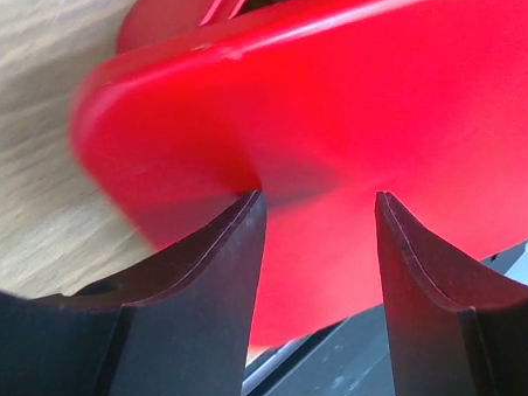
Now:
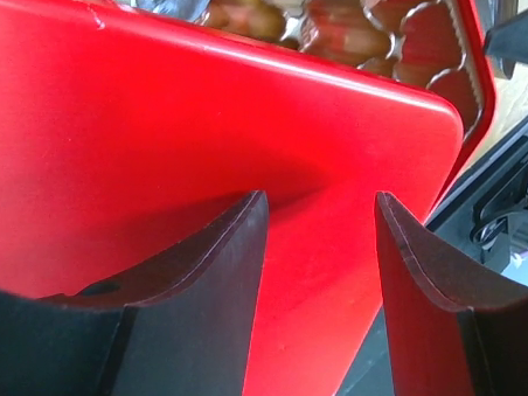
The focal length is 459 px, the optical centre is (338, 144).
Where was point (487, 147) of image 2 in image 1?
hidden
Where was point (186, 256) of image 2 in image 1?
on the gripper
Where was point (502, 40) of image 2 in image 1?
out of view
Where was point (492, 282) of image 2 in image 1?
on the gripper
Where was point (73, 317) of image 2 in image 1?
on the gripper
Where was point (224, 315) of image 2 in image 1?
on the gripper
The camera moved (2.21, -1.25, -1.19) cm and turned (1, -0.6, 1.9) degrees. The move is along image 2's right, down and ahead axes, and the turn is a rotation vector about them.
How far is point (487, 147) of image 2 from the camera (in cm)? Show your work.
Same point in image 1: hidden, so can't triangulate
Estimated depth ≈ 40.1 cm
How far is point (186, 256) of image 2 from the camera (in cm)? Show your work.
Same point in image 1: it moves with the camera, so can't triangulate
Estimated depth ≈ 9.2 cm
